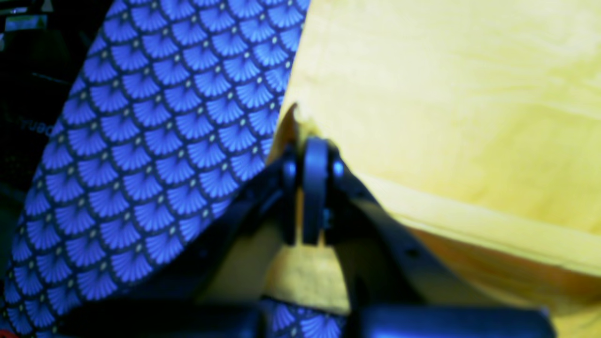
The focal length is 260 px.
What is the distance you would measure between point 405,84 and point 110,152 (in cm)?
25.7

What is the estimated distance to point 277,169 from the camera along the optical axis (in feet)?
0.32

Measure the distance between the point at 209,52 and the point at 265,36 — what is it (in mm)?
53

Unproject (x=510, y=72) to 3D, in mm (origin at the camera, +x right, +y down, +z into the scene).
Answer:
(175, -84, 215)

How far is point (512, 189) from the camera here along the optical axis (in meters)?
0.20

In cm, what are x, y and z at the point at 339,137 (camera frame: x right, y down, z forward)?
(2.7, -2.8, 20.7)

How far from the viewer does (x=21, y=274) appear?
20.0cm

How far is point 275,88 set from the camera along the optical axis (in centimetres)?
21.9

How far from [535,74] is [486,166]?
0.10 metres

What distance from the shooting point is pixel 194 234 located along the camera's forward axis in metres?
0.20

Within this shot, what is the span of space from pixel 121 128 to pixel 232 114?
97 mm

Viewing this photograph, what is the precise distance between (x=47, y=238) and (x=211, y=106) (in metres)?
0.17

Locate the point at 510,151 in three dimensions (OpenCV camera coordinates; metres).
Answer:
(0.163, -0.016, 0.201)

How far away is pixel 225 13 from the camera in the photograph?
23.5cm

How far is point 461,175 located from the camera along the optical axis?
198 mm

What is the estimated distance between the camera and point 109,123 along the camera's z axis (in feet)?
0.72

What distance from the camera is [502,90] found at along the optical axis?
212 mm

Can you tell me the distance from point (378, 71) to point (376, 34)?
0.122ft
